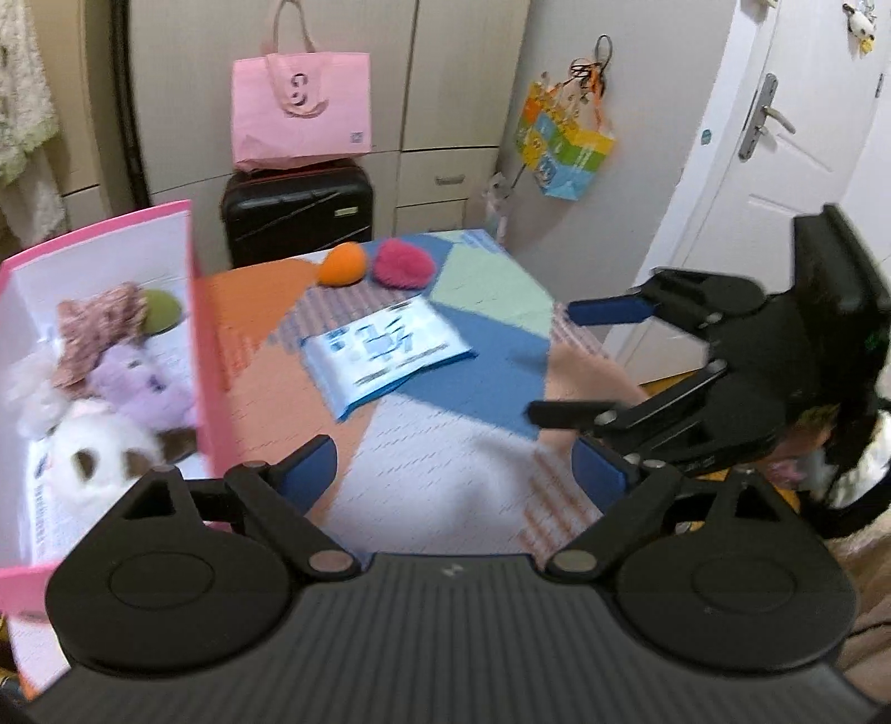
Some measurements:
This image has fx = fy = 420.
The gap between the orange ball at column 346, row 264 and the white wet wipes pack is 0.063 metres.
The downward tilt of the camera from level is 47°.
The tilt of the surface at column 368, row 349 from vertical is 86°.
